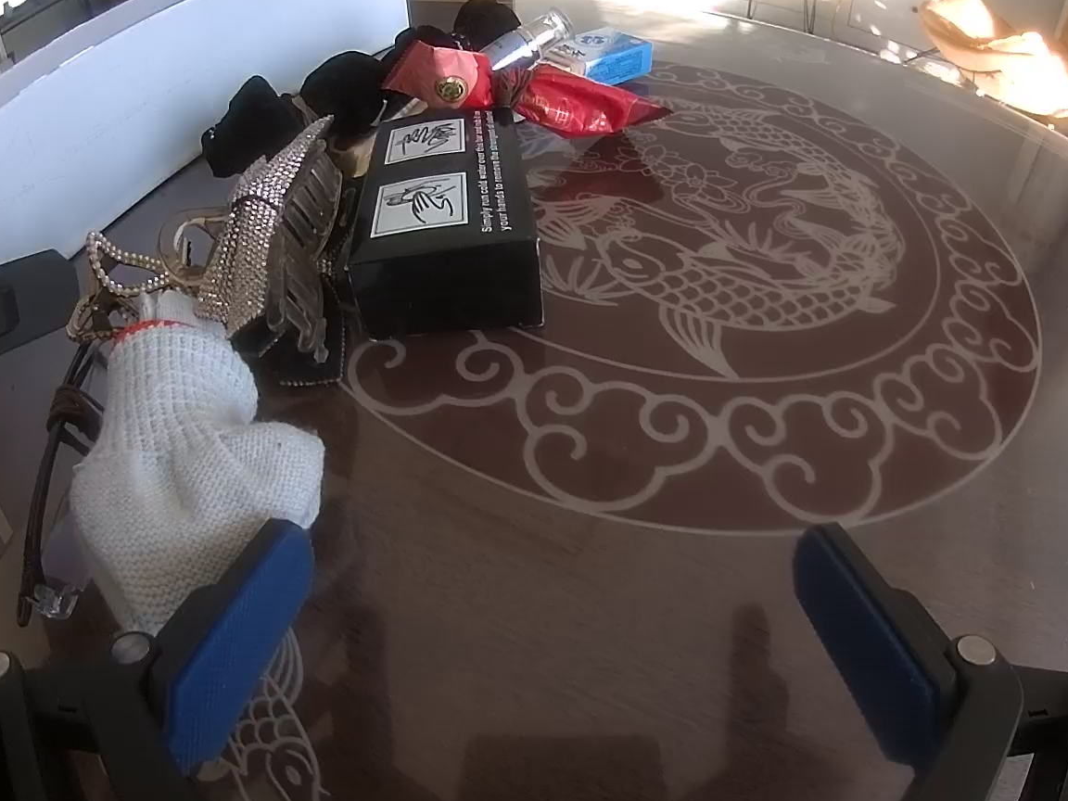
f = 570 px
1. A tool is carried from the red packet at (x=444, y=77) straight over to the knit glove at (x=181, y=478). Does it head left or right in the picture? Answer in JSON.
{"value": "left"}
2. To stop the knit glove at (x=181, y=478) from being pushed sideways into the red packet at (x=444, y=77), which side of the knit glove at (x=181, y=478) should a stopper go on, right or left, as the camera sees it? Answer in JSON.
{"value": "right"}
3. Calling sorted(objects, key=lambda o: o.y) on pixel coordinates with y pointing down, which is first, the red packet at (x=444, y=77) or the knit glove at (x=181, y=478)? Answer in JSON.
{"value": "the red packet"}
